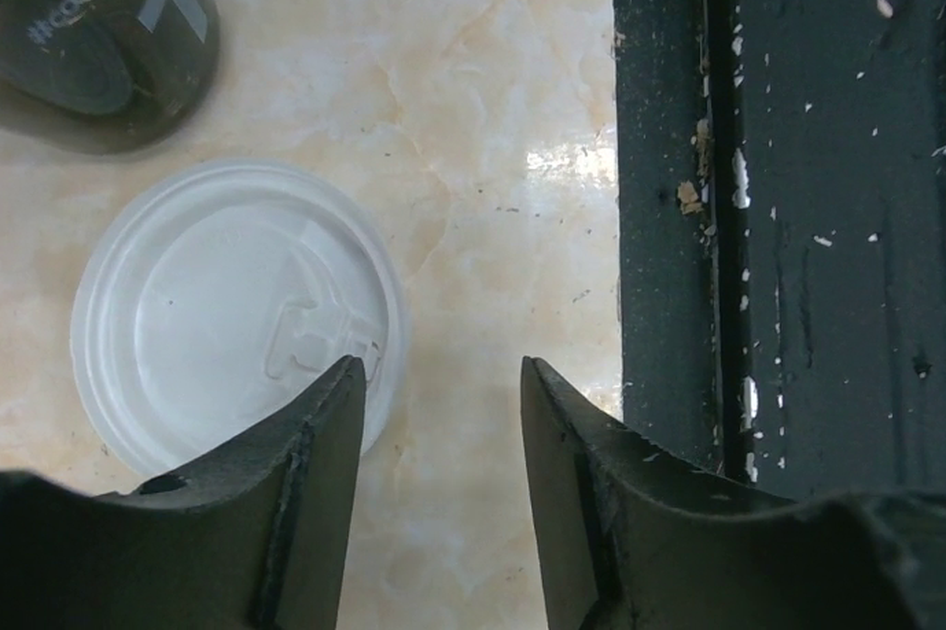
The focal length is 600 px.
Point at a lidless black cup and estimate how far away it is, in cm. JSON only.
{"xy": [65, 54], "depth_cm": 11.7}
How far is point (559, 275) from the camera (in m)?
0.172
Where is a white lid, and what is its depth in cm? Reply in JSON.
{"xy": [239, 286], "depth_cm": 17.5}
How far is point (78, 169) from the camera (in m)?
0.180
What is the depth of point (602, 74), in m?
0.176
